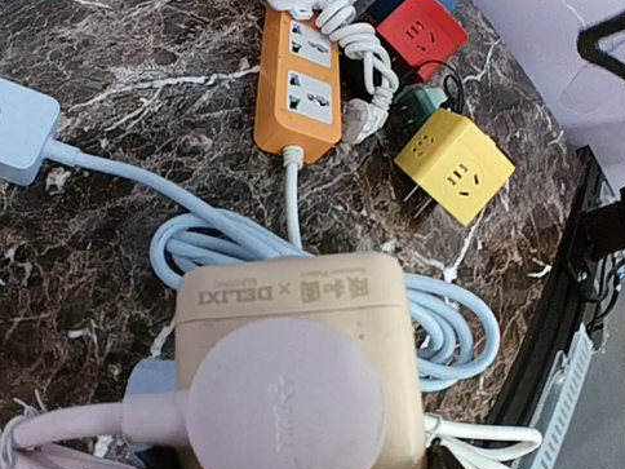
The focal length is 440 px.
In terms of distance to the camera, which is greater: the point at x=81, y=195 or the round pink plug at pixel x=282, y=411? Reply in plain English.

Comparing the round pink plug at pixel x=282, y=411 and the point at x=81, y=195, the more distant object is the point at x=81, y=195.

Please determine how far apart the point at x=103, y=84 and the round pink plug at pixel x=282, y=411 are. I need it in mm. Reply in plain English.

Between the point at x=103, y=84 and the round pink plug at pixel x=282, y=411, the distance is 238 mm.

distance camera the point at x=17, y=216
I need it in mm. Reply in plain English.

The point at x=17, y=216 sits 192 mm from the camera.

